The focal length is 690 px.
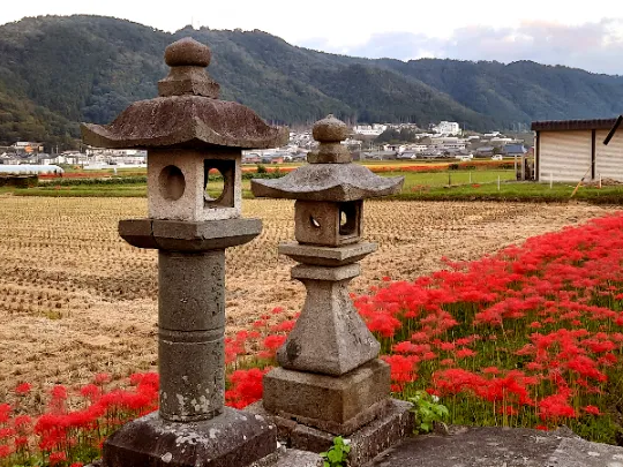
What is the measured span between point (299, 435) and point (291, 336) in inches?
29.3

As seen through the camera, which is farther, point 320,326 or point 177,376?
point 320,326

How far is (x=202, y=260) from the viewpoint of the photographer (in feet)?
13.3

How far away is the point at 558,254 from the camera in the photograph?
12449 millimetres

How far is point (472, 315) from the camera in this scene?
945 cm

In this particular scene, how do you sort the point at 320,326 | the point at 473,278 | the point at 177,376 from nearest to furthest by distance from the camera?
the point at 177,376, the point at 320,326, the point at 473,278

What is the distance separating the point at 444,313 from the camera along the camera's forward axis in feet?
28.8

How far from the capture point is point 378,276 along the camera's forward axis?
1419 cm

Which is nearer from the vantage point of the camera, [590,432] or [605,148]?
[590,432]

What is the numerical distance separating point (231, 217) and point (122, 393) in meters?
2.59

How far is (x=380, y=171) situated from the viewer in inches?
2474

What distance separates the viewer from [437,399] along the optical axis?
597 centimetres

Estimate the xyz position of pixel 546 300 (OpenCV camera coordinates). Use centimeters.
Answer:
(323, 92, 940)

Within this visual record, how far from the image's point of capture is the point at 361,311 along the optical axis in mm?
8962

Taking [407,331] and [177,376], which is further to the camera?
[407,331]

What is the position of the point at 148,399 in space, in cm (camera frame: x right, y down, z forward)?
(-137, 139, 591)

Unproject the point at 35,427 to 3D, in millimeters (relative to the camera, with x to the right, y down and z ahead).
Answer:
(-2256, 1587, 5813)

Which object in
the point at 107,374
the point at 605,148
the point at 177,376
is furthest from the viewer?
the point at 605,148

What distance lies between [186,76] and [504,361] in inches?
193

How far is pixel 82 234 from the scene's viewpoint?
908 inches

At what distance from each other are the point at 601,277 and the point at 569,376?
12.9 ft

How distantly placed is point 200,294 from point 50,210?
31487 millimetres

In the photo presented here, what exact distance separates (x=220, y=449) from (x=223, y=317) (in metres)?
0.75
